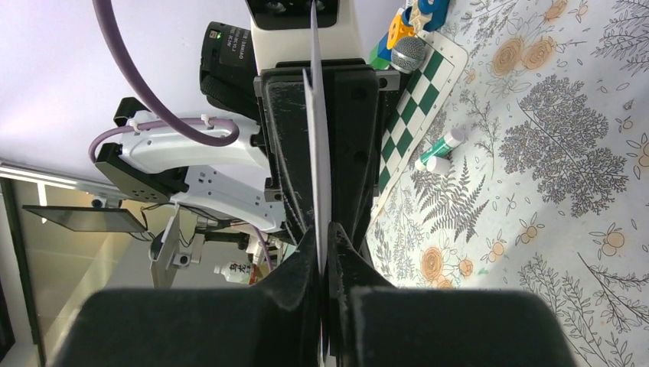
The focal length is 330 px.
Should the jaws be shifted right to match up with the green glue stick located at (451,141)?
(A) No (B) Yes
B
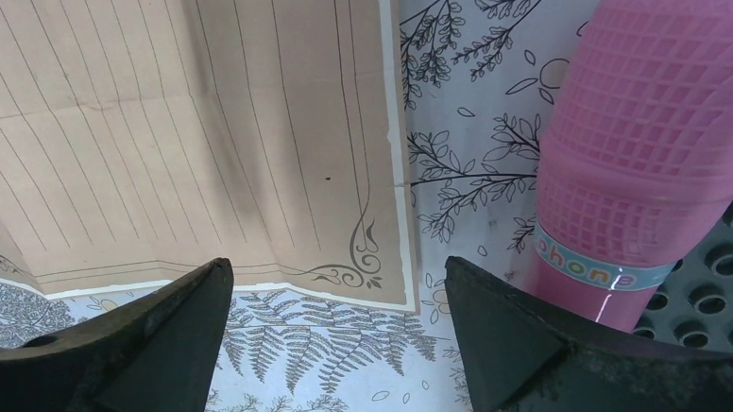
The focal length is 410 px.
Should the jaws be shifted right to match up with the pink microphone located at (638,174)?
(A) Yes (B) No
A
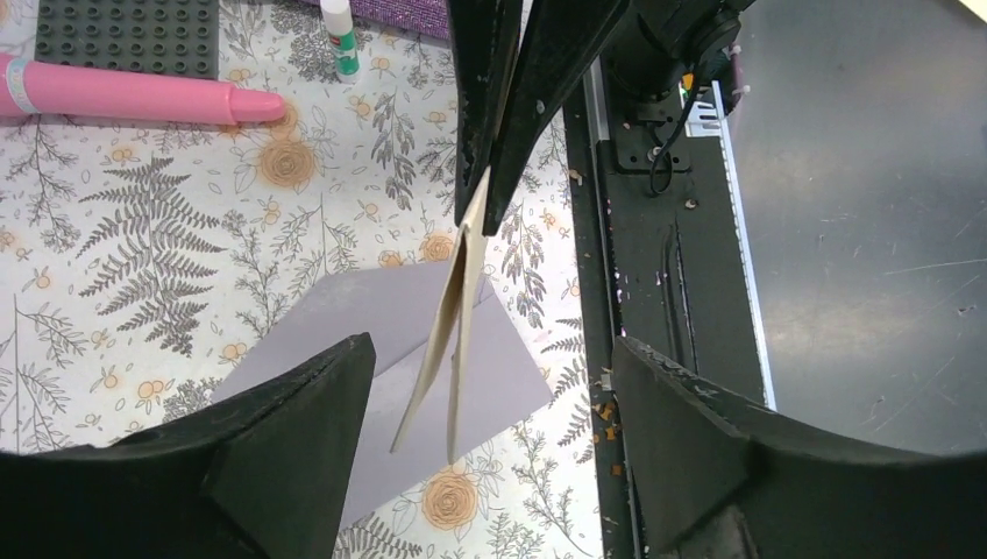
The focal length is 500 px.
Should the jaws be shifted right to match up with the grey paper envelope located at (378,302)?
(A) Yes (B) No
B
